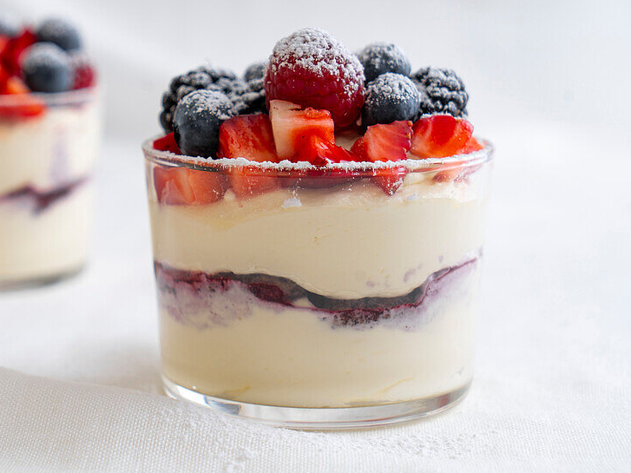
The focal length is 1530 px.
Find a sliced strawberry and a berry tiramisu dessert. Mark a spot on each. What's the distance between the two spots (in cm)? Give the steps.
Sliced strawberry: pixel (249, 149), depth ~ 37.5 cm
Berry tiramisu dessert: pixel (318, 235), depth ~ 36.8 cm
Gap across the image ~ 2.7 cm
Depth gap = 37.5 - 36.8 = 0.7 cm
Straight-line distance = sqrt(gap across the image**2 + depth gap**2) = sqrt(2.7**2 + 0.7**2) = 2.8 cm
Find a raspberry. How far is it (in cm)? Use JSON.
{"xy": [316, 75], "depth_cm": 36.7}
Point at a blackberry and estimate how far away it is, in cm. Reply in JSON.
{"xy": [197, 83], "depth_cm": 39.9}
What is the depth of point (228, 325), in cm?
38.3
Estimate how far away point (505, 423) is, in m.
0.394
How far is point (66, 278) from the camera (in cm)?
55.0
